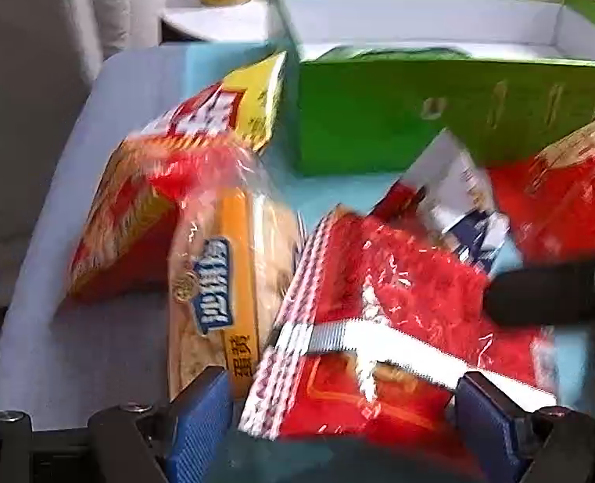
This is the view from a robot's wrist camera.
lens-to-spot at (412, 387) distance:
13.9 cm
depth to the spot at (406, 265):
16.3 cm
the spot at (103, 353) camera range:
22.2 cm
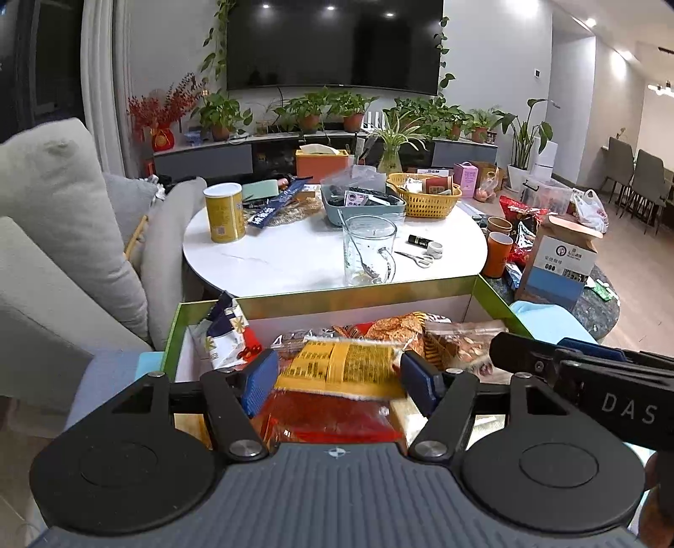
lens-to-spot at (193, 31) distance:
145.8 cm
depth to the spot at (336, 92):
198.3 cm
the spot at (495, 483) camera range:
4.6 cm
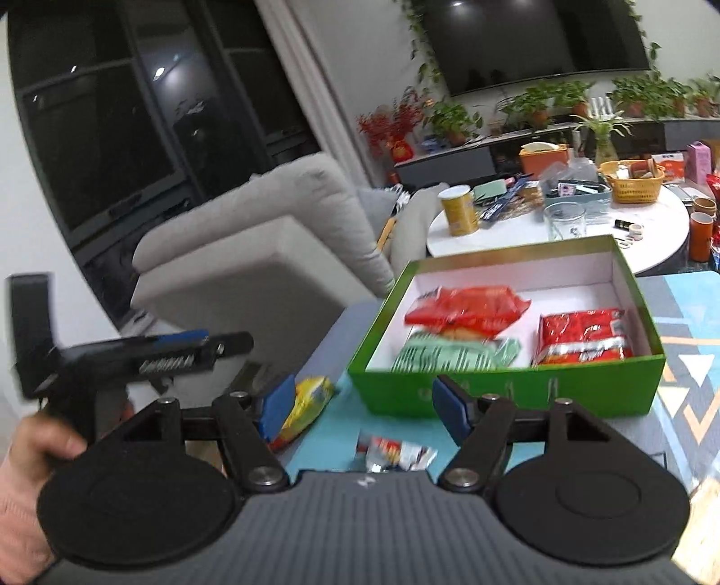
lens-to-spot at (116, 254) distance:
97.7 cm
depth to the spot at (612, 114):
158.2 cm
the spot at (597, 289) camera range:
34.1 cm
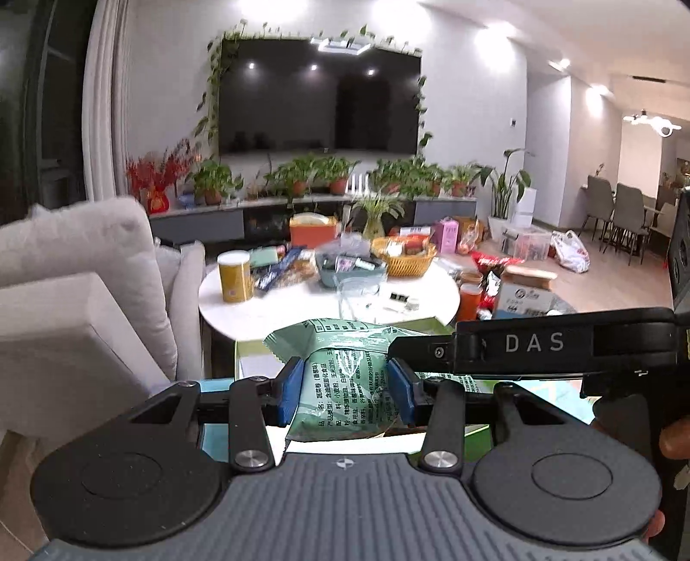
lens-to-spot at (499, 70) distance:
250.4 cm
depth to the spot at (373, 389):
13.9 cm
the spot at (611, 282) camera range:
222.8 cm
